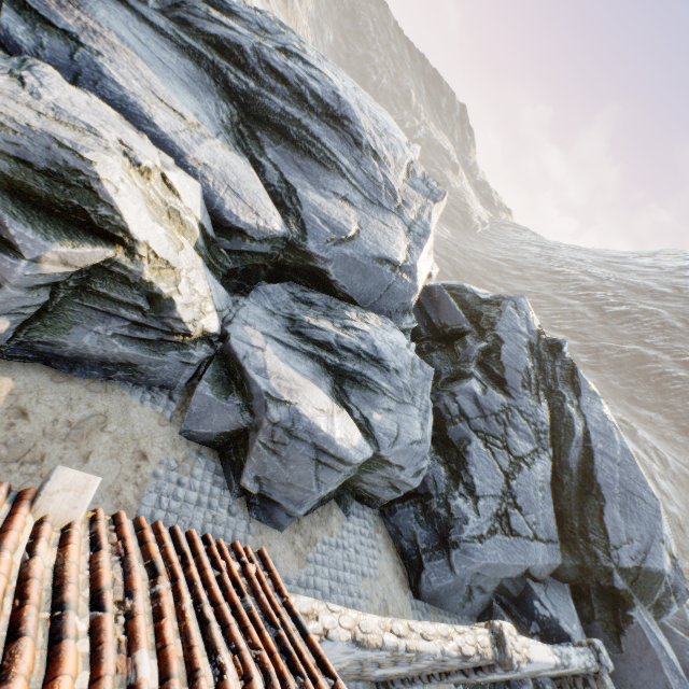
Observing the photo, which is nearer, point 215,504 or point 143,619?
point 143,619

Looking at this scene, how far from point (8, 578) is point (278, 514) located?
6341 mm

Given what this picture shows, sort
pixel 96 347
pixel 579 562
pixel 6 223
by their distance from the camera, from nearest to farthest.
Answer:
1. pixel 6 223
2. pixel 96 347
3. pixel 579 562

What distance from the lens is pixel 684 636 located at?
1487cm

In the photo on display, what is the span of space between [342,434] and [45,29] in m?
10.9

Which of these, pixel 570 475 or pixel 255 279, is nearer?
pixel 255 279

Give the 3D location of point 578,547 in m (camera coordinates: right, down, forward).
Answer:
(8.19, 7.10, 12.05)

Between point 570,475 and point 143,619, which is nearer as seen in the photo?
point 143,619

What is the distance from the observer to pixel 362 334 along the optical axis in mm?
10484

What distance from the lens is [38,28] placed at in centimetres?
730

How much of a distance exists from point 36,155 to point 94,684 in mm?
6040

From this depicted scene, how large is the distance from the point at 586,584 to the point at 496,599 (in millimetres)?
3186

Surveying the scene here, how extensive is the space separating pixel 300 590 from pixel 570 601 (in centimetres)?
1012

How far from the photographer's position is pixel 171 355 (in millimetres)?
7398

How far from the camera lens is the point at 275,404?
289 inches

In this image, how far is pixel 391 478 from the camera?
9.53m

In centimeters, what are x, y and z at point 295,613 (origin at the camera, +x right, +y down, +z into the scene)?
(-46, 253, 324)

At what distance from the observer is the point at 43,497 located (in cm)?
281

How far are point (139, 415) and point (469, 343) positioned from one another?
40.1 ft

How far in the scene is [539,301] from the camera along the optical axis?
252 feet

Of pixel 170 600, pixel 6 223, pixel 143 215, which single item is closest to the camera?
pixel 170 600

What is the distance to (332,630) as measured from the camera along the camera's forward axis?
4.21 metres

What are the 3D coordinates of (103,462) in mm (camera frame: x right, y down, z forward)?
(-4259, 2087, 6098)
